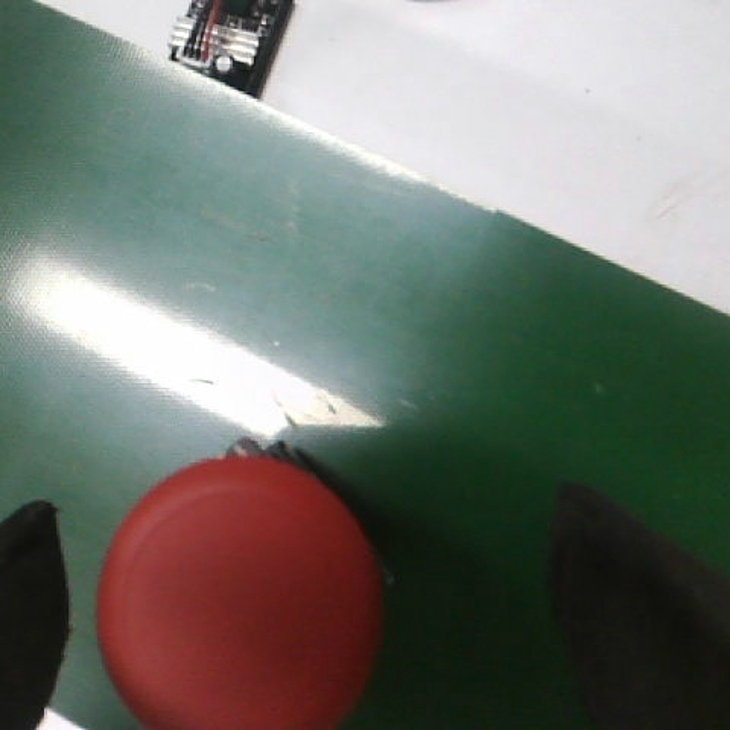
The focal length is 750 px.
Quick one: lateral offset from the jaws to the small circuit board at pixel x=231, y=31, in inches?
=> Just about 1 in left.
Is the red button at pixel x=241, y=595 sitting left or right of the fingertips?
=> Left, judging by the image.
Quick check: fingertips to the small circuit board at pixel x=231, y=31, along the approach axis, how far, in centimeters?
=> 18 cm ahead.
